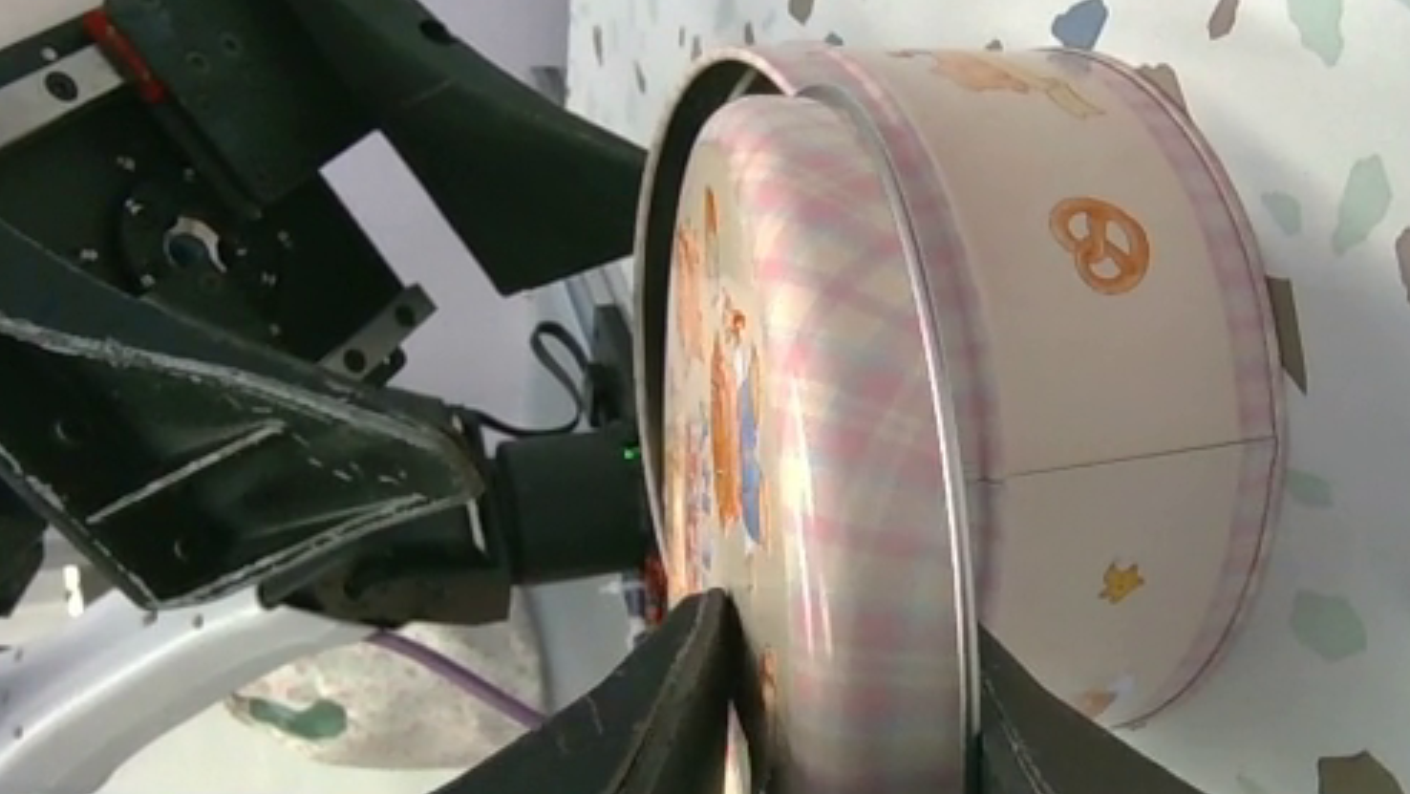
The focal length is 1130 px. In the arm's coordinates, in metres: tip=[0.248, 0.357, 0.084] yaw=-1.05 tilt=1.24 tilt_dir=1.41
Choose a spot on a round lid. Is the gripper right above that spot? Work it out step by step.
Round lid: at (806, 477)
Where the gripper would land: (1089, 582)
Offset right in the picture ≈ 0.033 m (as if seen from straight overhead; perspective puts the point's pixel left of the landing spot)
Offset up in the picture ≈ 0.029 m
Picture right, in the arm's axes = (cos(yaw), sin(yaw)) = (cos(-1.05), sin(-1.05)) = (0.498, -0.867)
Picture up, in the arm's axes = (-sin(yaw), cos(yaw)) = (0.867, 0.498)
Move = offset right · picture right + offset up · picture up = 0.033 · (0.498, -0.867) + 0.029 · (0.867, 0.498) = (0.042, -0.014) m
New position = tip + move = (0.248, 0.357) + (0.042, -0.014) = (0.290, 0.343) m
Distance to move = √(0.042² + (-0.014)²) = 0.044 m
Lined up (within 0.02 m)? 0.044 ≥ 0.02, so no
